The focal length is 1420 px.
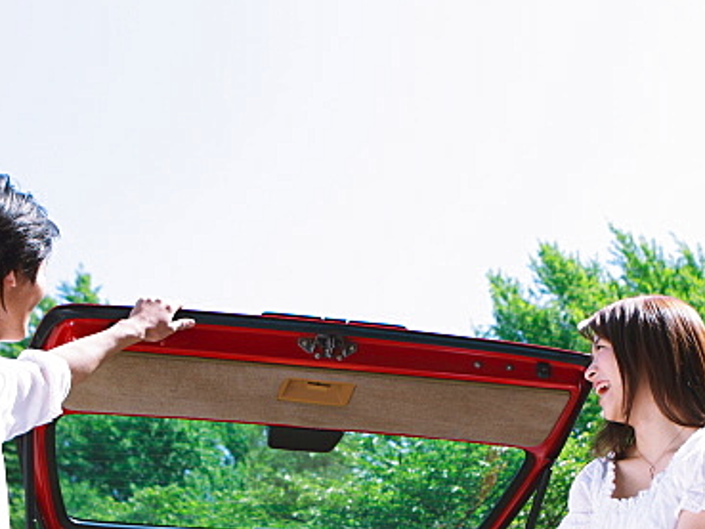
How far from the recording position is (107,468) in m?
6.22

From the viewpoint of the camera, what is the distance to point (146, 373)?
11.6ft

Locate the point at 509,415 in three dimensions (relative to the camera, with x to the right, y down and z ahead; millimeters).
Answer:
(410, 396, 3676)

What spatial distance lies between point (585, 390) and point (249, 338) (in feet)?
2.85

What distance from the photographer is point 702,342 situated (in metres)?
2.61

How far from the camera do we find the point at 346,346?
344 centimetres

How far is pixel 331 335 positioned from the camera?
3430mm

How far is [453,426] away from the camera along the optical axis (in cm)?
371

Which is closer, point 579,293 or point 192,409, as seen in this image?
point 192,409

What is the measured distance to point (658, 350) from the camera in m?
2.61

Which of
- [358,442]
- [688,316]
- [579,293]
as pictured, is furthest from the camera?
[579,293]

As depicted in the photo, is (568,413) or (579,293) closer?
(568,413)

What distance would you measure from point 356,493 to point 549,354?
1.11 meters

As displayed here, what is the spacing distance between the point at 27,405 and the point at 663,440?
3.76 feet

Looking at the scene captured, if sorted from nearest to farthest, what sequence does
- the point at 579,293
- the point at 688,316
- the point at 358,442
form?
1. the point at 688,316
2. the point at 358,442
3. the point at 579,293

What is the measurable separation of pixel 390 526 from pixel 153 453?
2213mm

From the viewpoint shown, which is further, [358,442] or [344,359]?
[358,442]

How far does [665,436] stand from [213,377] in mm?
1332

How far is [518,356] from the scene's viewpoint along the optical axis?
3508mm

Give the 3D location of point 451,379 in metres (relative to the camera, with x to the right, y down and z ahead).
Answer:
(0.25, 0.29, 3.52)

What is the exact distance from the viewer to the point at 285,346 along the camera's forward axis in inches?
135

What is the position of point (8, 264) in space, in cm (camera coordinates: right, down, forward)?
(-55, 0, 231)

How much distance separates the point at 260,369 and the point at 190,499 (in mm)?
1960
